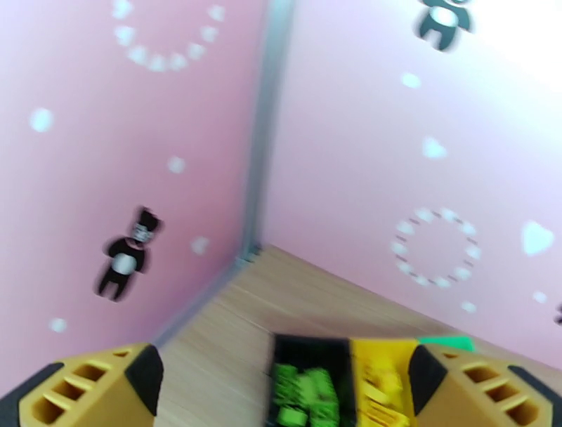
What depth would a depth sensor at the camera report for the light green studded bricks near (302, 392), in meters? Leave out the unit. 0.371
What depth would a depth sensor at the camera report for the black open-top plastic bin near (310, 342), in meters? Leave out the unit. 0.398
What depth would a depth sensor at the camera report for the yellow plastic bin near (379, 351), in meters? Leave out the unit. 0.419
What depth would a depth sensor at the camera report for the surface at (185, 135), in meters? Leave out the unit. 0.385
